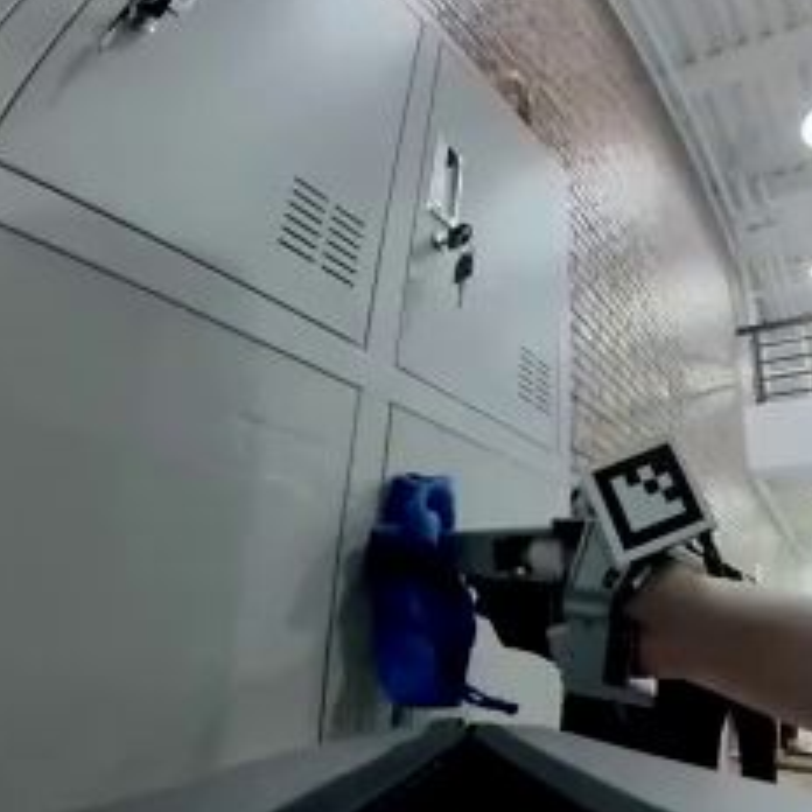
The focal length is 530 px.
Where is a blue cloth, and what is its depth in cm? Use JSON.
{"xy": [414, 603], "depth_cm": 34.1}
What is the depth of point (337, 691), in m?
0.31
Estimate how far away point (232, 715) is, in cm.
25.6
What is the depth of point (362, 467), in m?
0.35
